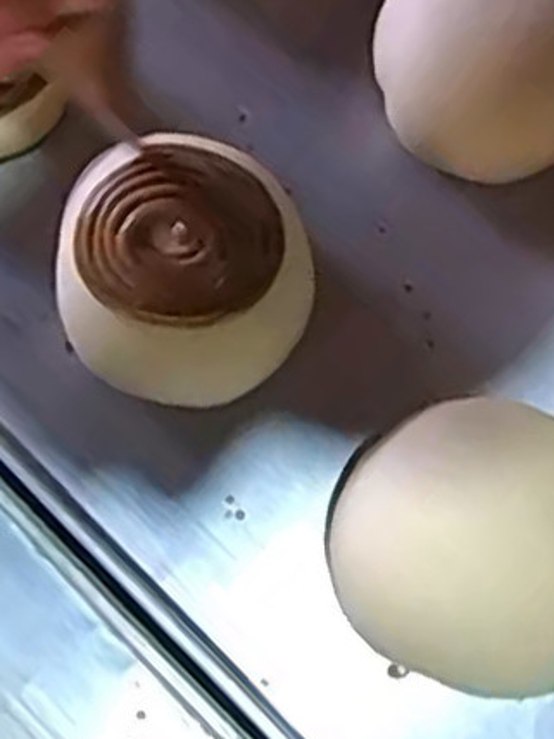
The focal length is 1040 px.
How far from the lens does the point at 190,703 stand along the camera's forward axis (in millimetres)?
364

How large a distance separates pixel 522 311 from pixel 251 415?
113 millimetres

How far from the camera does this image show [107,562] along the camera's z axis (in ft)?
1.246

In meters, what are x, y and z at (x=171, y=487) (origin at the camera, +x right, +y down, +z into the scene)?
(-0.038, 0.041, 0.388)

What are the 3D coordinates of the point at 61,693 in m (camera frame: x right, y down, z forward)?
(-0.072, 0.105, 0.366)

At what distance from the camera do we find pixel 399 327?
0.410m

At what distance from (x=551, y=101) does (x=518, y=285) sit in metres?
0.074

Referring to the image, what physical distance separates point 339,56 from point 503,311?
0.139m

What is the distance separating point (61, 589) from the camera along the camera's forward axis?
1.230ft

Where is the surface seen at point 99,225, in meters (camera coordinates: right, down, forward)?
(-0.060, -0.049, 0.350)

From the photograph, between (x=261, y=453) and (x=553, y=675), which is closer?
(x=553, y=675)

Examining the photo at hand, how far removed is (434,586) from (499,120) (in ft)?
0.572

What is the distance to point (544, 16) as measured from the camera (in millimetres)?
403

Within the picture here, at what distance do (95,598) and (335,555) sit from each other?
0.085 metres

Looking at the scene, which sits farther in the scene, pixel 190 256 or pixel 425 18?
pixel 425 18

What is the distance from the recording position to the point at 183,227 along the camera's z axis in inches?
13.69

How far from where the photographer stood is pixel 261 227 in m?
0.358

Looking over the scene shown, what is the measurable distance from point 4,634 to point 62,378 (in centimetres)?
8.8

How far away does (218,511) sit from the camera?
0.387 m

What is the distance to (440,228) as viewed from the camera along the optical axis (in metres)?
0.427

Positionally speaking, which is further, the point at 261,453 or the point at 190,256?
the point at 261,453
